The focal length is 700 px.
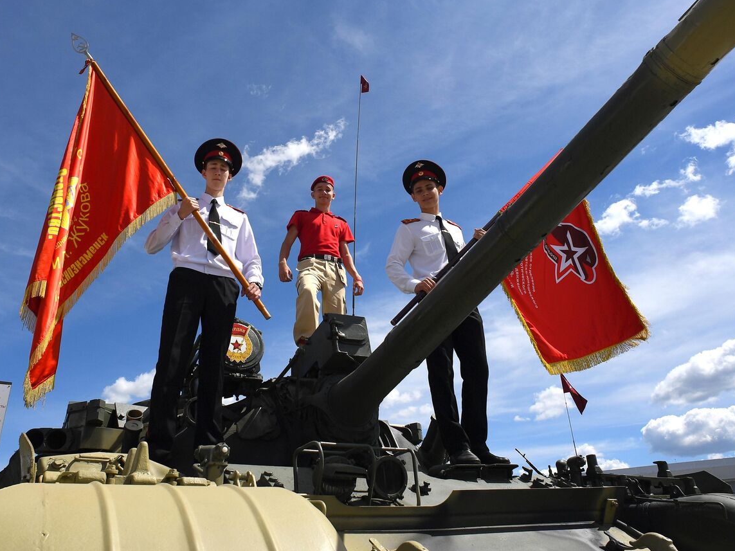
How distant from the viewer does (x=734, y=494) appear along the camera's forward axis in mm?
4372

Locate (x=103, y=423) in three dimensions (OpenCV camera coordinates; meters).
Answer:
(-2.42, 1.36, 6.48)

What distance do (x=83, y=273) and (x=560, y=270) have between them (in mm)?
6006

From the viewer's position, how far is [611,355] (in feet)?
28.8

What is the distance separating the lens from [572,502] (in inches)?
172

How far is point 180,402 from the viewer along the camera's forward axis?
621cm

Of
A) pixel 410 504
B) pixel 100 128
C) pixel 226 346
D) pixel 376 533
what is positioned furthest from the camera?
pixel 100 128

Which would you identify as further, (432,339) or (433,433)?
(433,433)

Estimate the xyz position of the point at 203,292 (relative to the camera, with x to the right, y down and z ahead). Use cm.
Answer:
(-138, 14, 589)

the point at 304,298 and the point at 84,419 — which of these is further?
the point at 304,298

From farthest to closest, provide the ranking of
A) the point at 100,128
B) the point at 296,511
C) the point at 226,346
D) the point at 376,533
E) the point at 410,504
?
1. the point at 100,128
2. the point at 226,346
3. the point at 410,504
4. the point at 376,533
5. the point at 296,511

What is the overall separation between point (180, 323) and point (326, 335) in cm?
119

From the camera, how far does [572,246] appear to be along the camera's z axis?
9.50 metres

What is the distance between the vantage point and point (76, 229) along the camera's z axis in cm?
660

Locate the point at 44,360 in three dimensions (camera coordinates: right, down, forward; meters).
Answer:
(-2.62, 0.69, 5.72)

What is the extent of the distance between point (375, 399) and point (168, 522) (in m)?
2.59

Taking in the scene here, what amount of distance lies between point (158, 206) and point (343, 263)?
7.94 ft

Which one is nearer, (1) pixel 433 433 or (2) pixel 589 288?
(1) pixel 433 433

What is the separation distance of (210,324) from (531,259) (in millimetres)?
5213

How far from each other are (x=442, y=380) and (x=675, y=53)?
354 cm

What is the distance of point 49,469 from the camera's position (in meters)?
4.02

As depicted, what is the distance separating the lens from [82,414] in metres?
6.55

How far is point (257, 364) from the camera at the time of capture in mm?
7390
